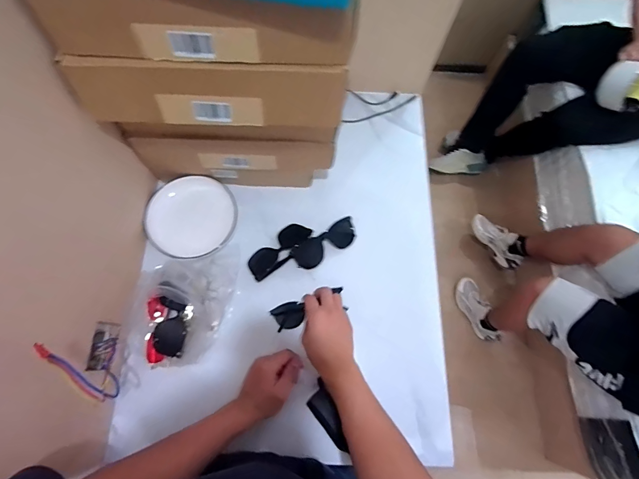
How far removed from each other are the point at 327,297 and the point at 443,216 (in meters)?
1.460

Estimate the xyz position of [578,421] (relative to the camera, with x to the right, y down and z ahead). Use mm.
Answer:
(891, 627, 1179)

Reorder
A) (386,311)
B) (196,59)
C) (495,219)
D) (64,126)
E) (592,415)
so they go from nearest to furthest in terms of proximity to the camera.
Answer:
(196,59) < (64,126) < (386,311) < (592,415) < (495,219)

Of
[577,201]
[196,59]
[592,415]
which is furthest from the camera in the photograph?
[577,201]

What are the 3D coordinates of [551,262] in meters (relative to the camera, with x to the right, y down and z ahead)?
(0.910, 0.088, 1.344)

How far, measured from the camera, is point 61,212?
0.458 m

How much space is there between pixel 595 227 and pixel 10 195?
1.554 metres

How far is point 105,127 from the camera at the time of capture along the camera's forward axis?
52.9cm

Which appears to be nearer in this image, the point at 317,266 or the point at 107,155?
the point at 107,155

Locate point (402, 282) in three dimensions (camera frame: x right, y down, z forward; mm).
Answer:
(163, 85, 669)

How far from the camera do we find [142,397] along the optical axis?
1.957ft

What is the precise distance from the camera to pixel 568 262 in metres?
1.280

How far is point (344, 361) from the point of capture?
506 millimetres

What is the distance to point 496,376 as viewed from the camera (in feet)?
4.848

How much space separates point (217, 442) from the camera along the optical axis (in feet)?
1.595

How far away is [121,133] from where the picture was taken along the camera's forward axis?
576 millimetres

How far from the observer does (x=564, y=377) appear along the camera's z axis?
123.5 cm

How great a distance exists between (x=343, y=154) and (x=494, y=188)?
1.179m

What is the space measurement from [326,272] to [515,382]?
1.198 metres

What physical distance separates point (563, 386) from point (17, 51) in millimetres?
1669

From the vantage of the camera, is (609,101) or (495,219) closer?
(609,101)

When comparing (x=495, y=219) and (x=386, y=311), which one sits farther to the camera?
(x=495, y=219)

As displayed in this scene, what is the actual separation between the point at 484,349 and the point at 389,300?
109.9cm
